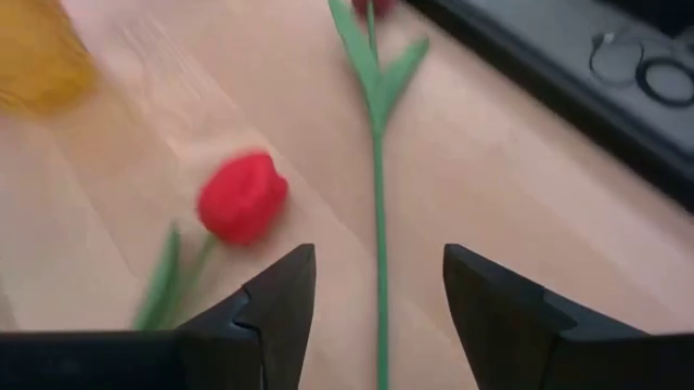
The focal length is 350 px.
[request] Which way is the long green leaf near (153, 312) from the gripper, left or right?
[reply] Left.
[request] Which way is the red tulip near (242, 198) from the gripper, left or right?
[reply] Left.
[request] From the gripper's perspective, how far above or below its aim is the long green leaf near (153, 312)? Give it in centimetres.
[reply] Down by 3.9 centimeters.
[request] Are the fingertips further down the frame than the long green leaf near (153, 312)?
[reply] No.
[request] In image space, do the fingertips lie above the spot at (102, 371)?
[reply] Yes.
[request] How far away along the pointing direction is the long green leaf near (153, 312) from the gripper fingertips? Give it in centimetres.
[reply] About 2.0 centimeters.
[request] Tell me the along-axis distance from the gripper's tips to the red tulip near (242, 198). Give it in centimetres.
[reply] About 4.6 centimeters.
